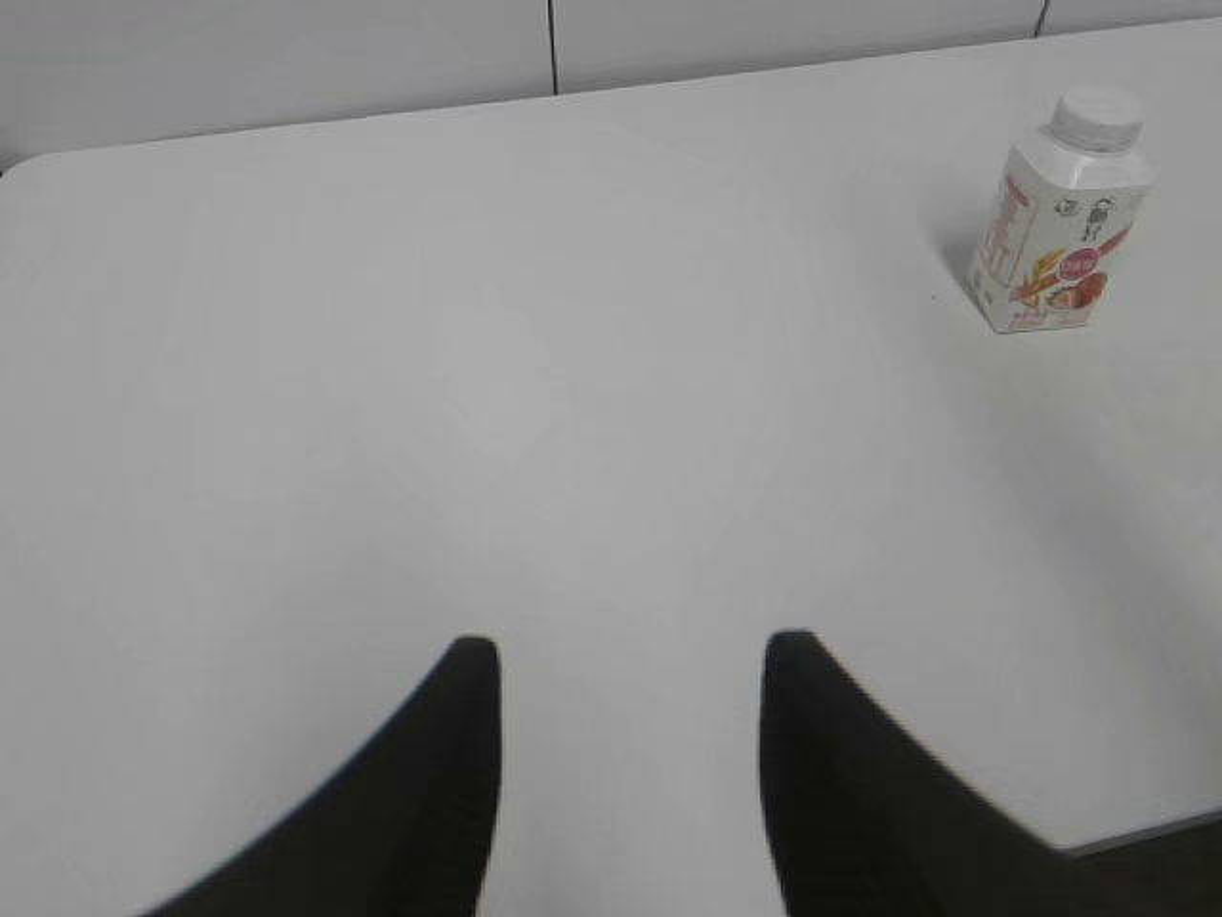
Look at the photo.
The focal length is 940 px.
1. If the bottle seen at x=1075, y=182 were laid flat and centered on top of the white cap seen at x=1096, y=119, would it overhang the edges?
Yes.
2. Held at the same distance in front of a wrist camera, which would block less of the view, the bottle seen at x=1075, y=182 or the white cap seen at x=1096, y=119?
The white cap.
3. If the camera pans steadily, which direction, right or left, makes the bottle seen at x=1075, y=182 drop out of view soonest?
Left.
